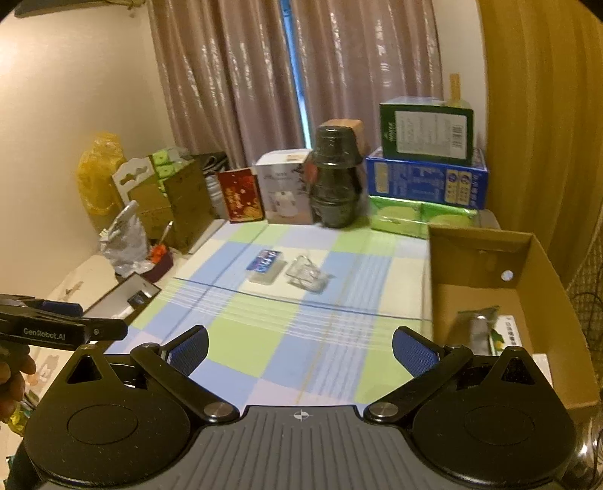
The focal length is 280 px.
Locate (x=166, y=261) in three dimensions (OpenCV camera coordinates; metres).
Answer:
(-0.612, 0.001, 1.197)

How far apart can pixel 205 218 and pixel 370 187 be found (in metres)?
1.189

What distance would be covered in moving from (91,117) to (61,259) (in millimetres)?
905

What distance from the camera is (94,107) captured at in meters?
1.236

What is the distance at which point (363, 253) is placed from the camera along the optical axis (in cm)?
62.7

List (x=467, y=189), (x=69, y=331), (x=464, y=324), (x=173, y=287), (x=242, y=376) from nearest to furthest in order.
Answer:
(x=69, y=331) → (x=464, y=324) → (x=242, y=376) → (x=467, y=189) → (x=173, y=287)

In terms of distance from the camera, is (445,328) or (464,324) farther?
(445,328)

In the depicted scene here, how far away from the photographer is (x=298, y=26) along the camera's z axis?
117.2 cm

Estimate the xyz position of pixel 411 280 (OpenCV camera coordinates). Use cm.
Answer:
(22.1, 3.8, 53.3)

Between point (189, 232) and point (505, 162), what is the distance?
1428 mm

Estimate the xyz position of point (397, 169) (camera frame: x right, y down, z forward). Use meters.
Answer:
(0.214, -0.201, 0.573)

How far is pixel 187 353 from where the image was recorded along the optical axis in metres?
0.098

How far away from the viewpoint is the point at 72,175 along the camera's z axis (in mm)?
1234

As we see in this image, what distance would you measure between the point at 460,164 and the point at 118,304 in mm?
1222

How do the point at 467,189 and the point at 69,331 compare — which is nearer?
the point at 69,331

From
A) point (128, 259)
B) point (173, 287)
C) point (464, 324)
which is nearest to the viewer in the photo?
point (464, 324)

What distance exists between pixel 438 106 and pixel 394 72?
40.12 inches

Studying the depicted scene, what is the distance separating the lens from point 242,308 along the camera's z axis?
54.4 centimetres

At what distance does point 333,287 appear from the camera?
55.2 cm

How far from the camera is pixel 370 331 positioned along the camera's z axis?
0.452m

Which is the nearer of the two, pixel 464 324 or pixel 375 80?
pixel 464 324

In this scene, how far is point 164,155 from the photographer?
1405 millimetres

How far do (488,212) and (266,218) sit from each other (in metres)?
0.668
